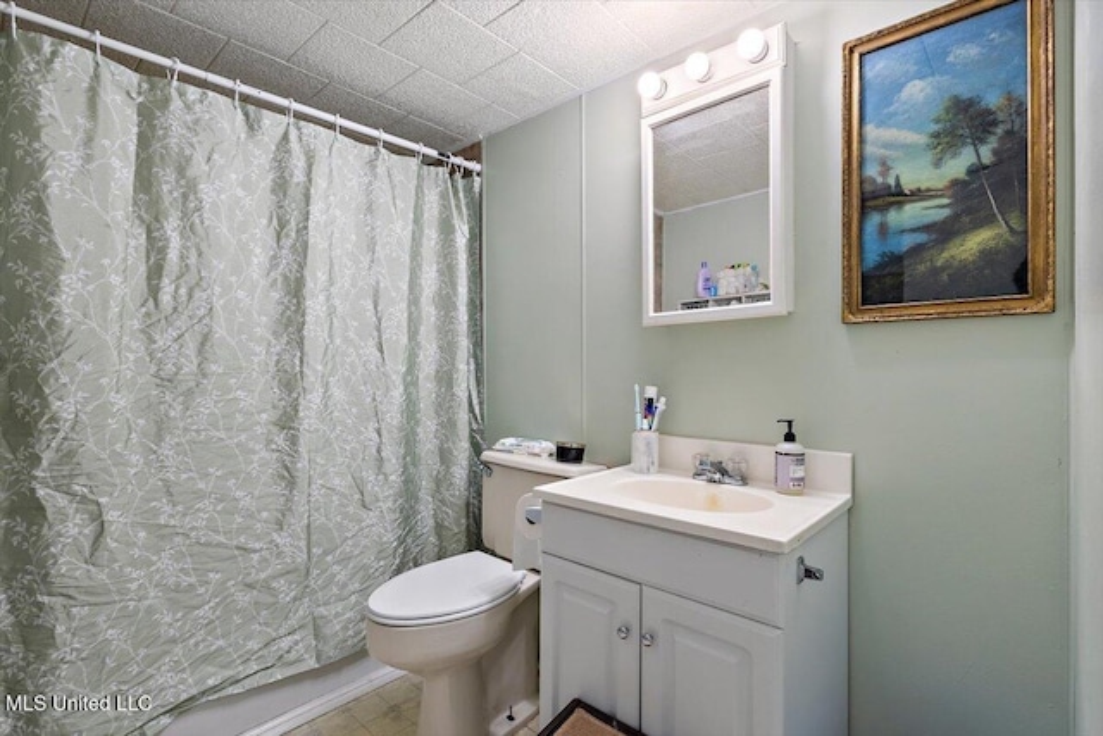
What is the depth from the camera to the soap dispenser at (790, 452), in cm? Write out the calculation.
Edges: (790, 418), (790, 494)
Actual size across the view ≈ 19.1 cm
Apparent size = 494 − 418 = 76 px
Focal length ≈ 510 px
Depth = focal length × actual size ÷ apparent size = 510 × 19.1 ÷ 76 = 128.2 cm
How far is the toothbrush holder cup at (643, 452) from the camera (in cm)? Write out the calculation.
Edges: (645, 430), (644, 474)
Actual size across the view ≈ 13.4 cm
Apparent size = √((645 − 644)² + (474 − 430)²) = 44 px
Depth = focal length × actual size ÷ apparent size = 510 × 13.4 ÷ 44 = 155.3 cm
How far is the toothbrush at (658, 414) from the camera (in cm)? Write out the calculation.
Edges: (662, 396), (655, 431)
Actual size across the view ≈ 11.5 cm
Apparent size = √((662 − 655)² + (431 − 396)²) = 36 px
Depth = focal length × actual size ÷ apparent size = 510 × 11.5 ÷ 36 = 162.9 cm
